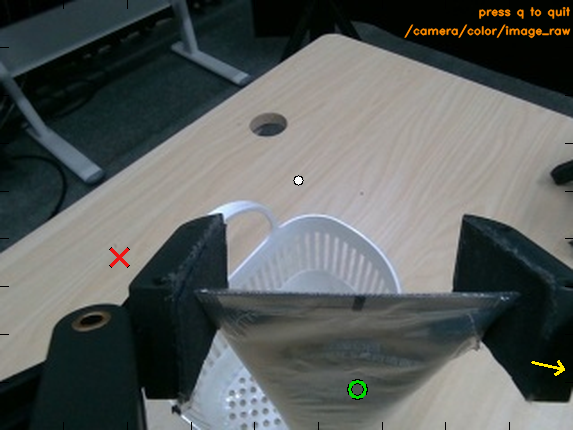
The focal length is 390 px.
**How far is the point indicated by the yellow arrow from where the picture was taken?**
Looking through the camera, the point indicated by the yellow arrow is about 6.7 centimetres away.

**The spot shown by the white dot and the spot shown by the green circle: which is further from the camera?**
Measured from the camera, the farther of the spot shown by the white dot and the spot shown by the green circle is the spot shown by the white dot.

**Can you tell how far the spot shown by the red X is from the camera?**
The camera is separated from the spot shown by the red X by 40.5 centimetres.

